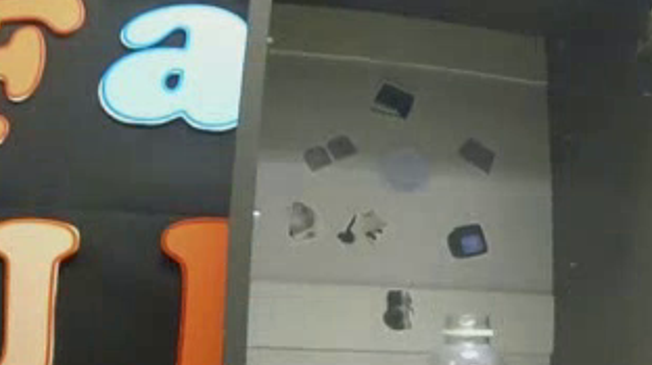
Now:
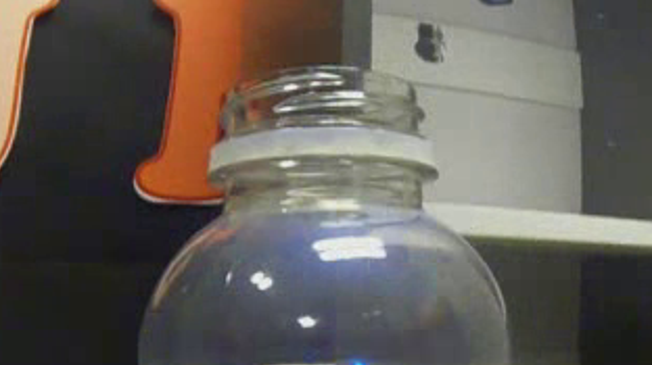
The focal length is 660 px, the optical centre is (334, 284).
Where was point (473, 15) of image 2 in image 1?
[443, 273]
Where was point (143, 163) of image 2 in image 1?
out of view
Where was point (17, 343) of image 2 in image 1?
out of view
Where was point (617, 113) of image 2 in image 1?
out of view
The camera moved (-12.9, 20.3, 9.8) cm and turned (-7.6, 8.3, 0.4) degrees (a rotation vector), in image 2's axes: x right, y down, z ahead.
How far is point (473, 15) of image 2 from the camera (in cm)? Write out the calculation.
In image 1: (443, 273)
Lens distortion: too large to triangulate
Depth by eye ≈ 63.1 cm
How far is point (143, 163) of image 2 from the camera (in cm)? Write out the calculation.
In image 1: out of view, so can't triangulate
Depth by eye ≈ 66.9 cm
